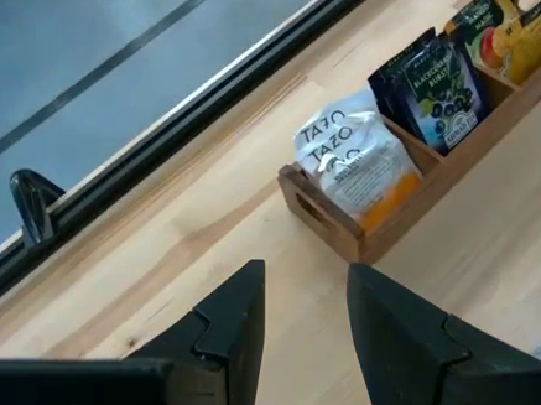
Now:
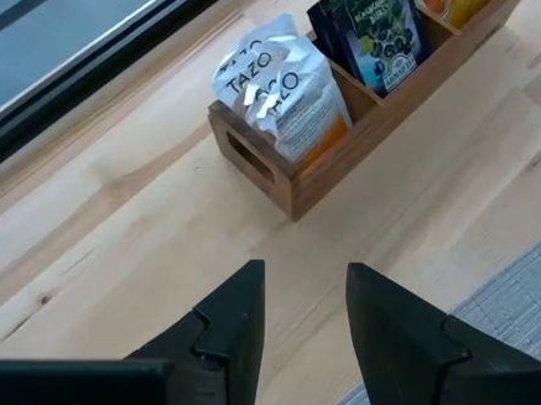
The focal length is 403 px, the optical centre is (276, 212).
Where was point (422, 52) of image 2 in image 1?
[483, 108]
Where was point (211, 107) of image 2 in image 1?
[280, 171]
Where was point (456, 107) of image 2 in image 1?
[521, 156]
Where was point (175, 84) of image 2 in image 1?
[246, 144]
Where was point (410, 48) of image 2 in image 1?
[470, 106]
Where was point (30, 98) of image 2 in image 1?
[122, 161]
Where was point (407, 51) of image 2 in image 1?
[468, 109]
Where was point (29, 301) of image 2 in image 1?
[119, 344]
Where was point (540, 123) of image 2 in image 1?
out of view
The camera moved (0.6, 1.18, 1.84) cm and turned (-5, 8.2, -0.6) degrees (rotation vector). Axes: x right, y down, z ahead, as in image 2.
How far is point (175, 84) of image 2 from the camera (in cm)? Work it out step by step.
Same point in image 1: (246, 144)
Lens distortion: small
Corrected for the turn = (246, 144) rotated by (5, -8.2, 0.6) degrees = (187, 105)
Parallax in y = 105 - 84 = 21 px
Pixels from centre = 105 - 212 = -107 px
Depth = (focal length · move down - pixels from centre · move ahead) / parallax = (403 · 1.18 - (-107) · 1.84) / 21 = (475.54 - (-196.88)) / 21 = 672.42 / 21 = 32.0 cm
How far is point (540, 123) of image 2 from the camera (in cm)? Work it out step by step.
Same point in image 1: out of view, so can't triangulate
Depth ≈ 29.4 cm
